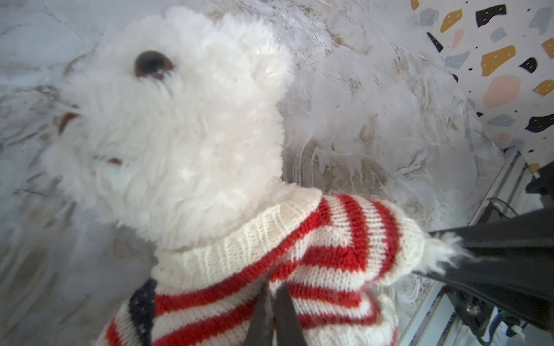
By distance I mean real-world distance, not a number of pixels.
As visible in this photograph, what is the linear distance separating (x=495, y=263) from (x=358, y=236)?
1.93 inches

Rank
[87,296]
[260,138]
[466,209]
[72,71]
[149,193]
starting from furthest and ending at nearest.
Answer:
[466,209] → [72,71] → [87,296] → [260,138] → [149,193]

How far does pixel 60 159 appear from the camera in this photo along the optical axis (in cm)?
7.2

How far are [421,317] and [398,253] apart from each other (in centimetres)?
22.4

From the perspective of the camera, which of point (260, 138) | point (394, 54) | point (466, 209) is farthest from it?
point (394, 54)

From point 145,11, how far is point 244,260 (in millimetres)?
243

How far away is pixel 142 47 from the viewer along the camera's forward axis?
0.09 meters

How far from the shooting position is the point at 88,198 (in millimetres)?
75

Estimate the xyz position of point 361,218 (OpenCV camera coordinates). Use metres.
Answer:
(0.040, 0.015, 0.089)

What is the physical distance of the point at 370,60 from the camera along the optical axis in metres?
0.31

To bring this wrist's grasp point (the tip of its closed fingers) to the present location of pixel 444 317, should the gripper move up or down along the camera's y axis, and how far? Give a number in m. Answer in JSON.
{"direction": "down", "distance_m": 0.105}

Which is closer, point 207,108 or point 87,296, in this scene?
point 207,108

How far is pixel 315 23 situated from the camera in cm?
28.2

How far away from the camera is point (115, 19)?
17.8 cm

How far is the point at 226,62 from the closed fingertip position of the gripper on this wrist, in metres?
0.11

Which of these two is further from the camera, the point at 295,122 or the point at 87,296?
the point at 295,122

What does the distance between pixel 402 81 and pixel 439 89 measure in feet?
0.35

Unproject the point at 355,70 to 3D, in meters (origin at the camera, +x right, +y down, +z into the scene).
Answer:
(0.123, -0.156, 0.290)

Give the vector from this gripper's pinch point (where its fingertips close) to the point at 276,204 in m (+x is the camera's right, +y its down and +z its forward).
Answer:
(0.002, -0.040, 0.002)

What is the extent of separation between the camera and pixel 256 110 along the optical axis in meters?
0.10

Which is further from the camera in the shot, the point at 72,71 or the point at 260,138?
the point at 72,71

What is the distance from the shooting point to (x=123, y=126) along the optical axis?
7.4cm

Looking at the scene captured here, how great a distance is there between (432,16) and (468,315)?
566 mm

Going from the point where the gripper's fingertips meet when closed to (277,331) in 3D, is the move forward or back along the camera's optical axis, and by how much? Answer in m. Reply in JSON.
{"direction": "back", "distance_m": 0.030}

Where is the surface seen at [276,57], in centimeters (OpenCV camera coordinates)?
(0.2, -6.8, 11.4)

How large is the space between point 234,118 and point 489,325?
38.4 centimetres

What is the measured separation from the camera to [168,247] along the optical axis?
0.09 metres
